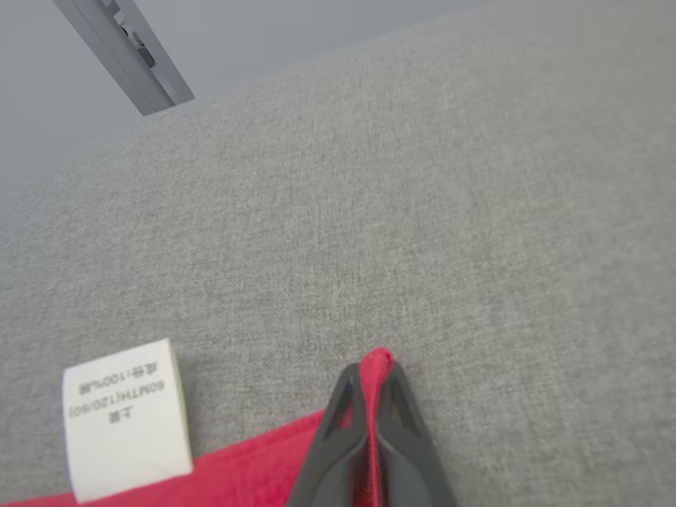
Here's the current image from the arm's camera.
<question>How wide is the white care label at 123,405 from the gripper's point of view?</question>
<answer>2.7 cm.</answer>
